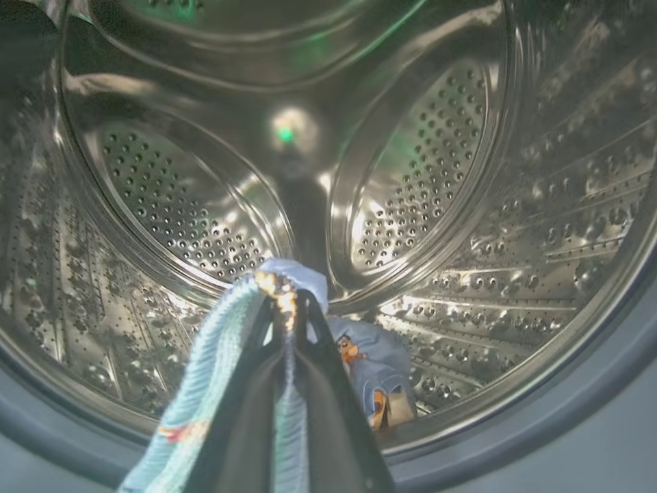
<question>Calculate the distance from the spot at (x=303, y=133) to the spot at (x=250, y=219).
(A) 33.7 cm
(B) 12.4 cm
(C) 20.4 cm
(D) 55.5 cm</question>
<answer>(B)</answer>
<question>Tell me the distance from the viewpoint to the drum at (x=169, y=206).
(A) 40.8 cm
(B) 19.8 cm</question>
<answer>(A)</answer>
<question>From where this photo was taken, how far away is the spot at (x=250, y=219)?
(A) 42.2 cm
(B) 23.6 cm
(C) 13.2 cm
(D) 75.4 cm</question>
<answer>(A)</answer>
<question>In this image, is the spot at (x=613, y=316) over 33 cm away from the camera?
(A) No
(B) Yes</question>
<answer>(A)</answer>
